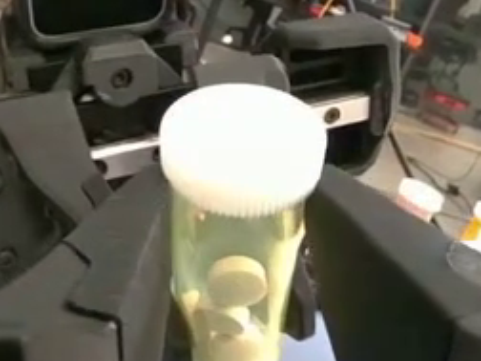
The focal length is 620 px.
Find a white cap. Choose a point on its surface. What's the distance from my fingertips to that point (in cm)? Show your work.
Where the fingertips would meet: pixel (254, 197), depth: about 10.9 cm
White cap: pixel (243, 132), depth: about 10.0 cm
Forward = object depth - fingertip depth = 10.0 - 10.9 = -0.9 cm
Right of the fingertips: about -0.3 cm
Down from the fingertips: about -1.2 cm
Distance = sqrt(forward^2 + right^2 + down^2) = sqrt((-0.9)^2 + (-0.3)^2 + (-1.2)^2) = 1.5 cm
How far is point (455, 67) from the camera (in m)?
4.808
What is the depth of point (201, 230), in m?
0.097
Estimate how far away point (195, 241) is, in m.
0.099
